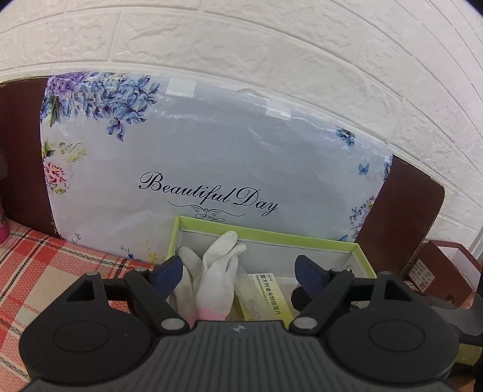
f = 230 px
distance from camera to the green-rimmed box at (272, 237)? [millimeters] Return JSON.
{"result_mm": 297}
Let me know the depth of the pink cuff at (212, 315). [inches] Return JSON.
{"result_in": 8.7}
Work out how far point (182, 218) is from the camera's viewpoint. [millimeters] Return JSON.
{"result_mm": 276}
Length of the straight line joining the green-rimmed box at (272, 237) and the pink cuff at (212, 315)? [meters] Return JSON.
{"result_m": 0.131}
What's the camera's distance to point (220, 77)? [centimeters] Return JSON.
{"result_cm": 22.3}
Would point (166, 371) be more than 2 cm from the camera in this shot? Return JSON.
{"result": true}
